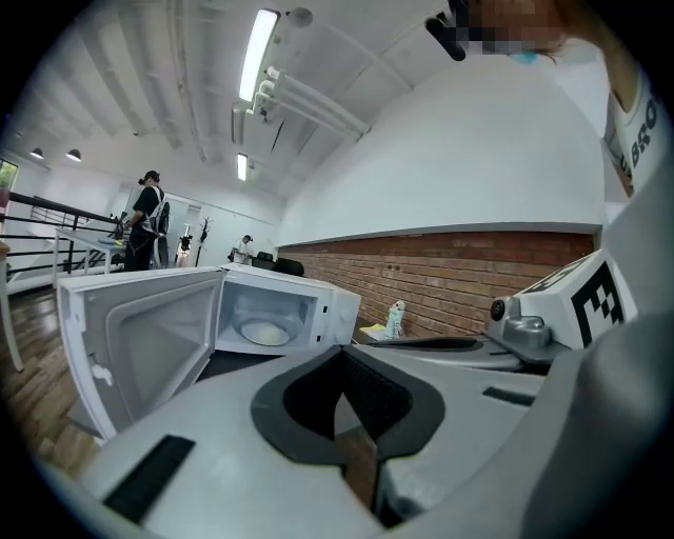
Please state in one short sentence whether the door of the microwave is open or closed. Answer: The door of the microwave is open.
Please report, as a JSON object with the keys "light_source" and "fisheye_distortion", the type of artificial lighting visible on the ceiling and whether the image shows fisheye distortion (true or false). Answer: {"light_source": "tube-style ceiling lights", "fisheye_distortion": true}
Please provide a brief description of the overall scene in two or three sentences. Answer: A grey gripper with black parts occupies the foreground, facing a white microwave whose door stands open. The surrounding room has white walls and ceiling, with a section of brick along the lower part of one wall. Two people are visible in the background on the left, near a dark railing and a light-coloured table.
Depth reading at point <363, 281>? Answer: Estimated at 1.34 m.
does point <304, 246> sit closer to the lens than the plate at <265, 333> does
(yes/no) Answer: No.
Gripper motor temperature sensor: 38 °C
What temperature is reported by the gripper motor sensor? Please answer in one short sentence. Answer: The gripper motor sensor reports a temperature of 38 °C.
